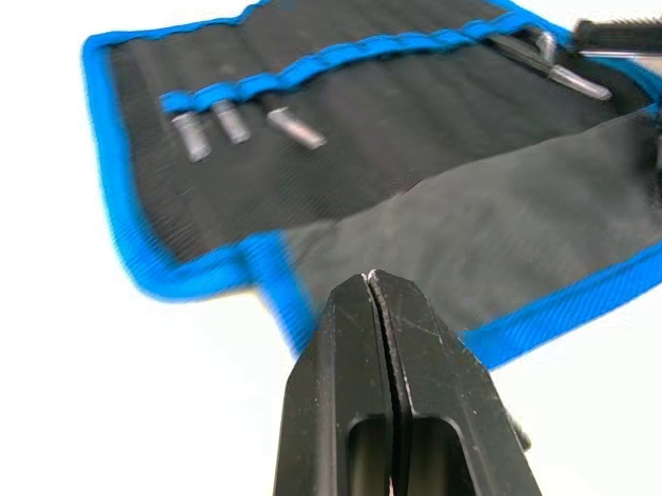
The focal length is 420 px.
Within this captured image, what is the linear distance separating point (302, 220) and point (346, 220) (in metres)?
0.01

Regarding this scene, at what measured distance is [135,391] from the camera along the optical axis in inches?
4.09

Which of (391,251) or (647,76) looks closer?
(391,251)

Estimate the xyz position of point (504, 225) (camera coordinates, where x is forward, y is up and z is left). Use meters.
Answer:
(0.124, 0.007, -0.052)

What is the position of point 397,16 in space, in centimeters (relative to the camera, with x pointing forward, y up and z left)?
(23.1, 13.1, -3.8)

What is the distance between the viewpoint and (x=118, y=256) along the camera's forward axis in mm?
126

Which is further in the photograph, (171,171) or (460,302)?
(171,171)

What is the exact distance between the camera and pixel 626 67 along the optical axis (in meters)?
0.20

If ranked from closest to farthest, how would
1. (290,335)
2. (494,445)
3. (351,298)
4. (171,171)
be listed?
(494,445)
(351,298)
(290,335)
(171,171)

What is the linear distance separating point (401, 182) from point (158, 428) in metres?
0.10

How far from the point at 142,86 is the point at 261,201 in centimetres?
10.3

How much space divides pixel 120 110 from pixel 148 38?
0.230 feet

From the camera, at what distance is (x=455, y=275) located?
11.4 centimetres

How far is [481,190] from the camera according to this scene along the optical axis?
13.3 cm

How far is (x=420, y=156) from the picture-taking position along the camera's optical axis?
150 millimetres

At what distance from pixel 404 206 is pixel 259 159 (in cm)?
5.4

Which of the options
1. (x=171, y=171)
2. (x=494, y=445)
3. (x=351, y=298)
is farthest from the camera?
(x=171, y=171)

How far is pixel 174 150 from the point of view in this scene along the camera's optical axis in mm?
156

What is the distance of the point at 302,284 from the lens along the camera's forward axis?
0.11 metres

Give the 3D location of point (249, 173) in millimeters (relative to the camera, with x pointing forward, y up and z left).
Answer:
(139, 25, 27)

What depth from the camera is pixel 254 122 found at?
0.16 m

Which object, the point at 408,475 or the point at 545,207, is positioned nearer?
the point at 408,475

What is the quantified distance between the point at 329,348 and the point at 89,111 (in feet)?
0.54
